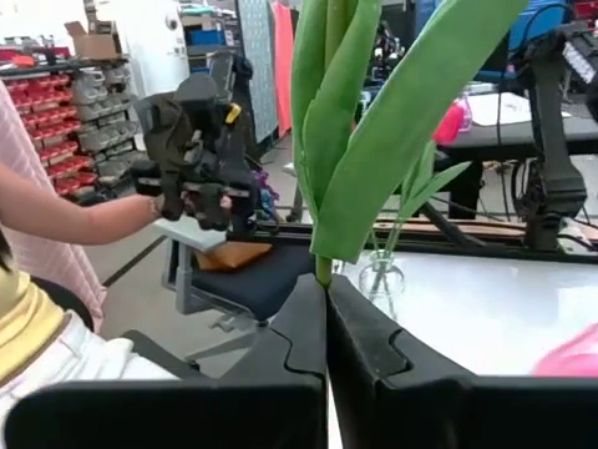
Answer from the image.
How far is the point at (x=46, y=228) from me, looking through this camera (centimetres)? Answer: ~68 centimeters
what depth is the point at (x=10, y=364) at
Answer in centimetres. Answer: ~56 centimeters
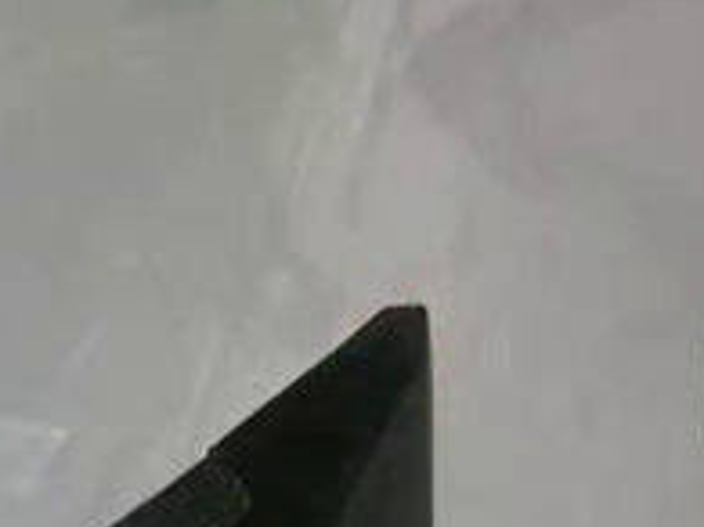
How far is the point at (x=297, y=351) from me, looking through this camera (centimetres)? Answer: ~33 centimeters
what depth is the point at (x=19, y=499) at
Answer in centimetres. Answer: ~30 centimeters
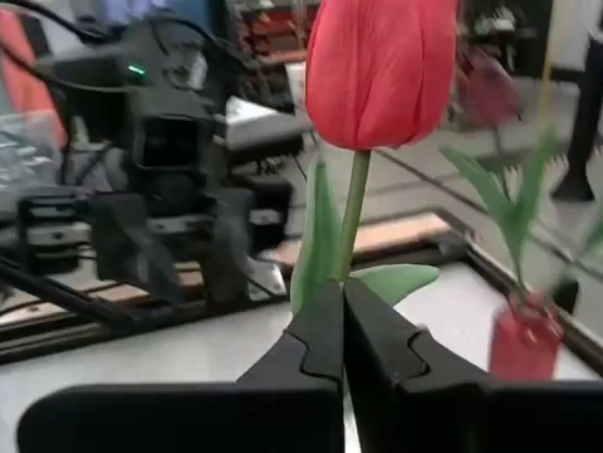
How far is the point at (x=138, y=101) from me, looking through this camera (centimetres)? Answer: ~27 centimeters
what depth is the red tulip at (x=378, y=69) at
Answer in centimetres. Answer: ~10 centimeters
